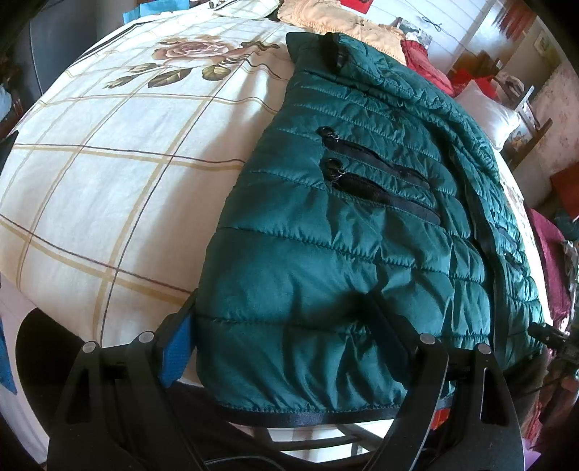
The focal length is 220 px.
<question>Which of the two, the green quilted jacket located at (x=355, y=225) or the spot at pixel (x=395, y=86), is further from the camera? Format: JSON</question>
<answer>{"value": "spot at pixel (x=395, y=86)"}</answer>
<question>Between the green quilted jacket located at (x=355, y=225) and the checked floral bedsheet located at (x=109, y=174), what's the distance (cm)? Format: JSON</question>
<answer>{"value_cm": 18.5}</answer>
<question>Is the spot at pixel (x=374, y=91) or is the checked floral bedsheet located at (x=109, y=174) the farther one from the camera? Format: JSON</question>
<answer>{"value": "spot at pixel (x=374, y=91)"}</answer>
